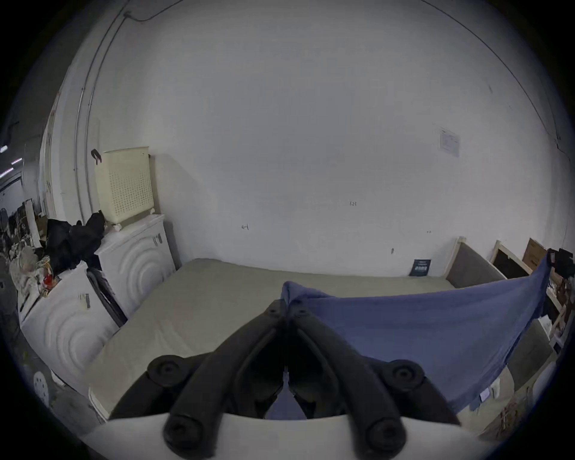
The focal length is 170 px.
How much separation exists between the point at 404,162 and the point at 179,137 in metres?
1.398

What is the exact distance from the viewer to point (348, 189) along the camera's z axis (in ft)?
2.915

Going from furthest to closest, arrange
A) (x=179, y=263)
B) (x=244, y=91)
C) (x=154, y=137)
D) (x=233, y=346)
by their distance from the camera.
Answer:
(x=179, y=263) > (x=154, y=137) > (x=244, y=91) > (x=233, y=346)

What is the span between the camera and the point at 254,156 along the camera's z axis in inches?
34.45

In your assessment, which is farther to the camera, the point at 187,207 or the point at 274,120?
the point at 187,207

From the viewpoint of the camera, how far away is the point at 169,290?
2.558 ft

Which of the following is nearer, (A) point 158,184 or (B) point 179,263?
(A) point 158,184

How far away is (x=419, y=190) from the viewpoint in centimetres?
82.6

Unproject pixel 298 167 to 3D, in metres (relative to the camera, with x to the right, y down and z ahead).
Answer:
(0.056, -0.339, 0.877)

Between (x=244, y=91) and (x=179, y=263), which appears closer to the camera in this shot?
(x=244, y=91)

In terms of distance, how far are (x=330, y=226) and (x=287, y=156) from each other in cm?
46.8

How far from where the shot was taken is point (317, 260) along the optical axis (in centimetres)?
107.2

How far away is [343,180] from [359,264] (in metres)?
0.561

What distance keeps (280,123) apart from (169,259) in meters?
1.168

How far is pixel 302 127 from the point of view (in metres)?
0.789

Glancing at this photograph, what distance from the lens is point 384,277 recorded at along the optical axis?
40.20 inches

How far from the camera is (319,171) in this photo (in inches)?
34.28

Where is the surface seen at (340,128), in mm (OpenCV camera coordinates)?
(280, -541, 767)

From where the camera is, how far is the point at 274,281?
98.7 centimetres

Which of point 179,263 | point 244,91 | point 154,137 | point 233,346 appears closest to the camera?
point 233,346

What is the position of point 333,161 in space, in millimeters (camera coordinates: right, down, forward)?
(243, -372, 842)

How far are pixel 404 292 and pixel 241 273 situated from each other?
1.045 metres

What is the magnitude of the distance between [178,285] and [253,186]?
73.6cm
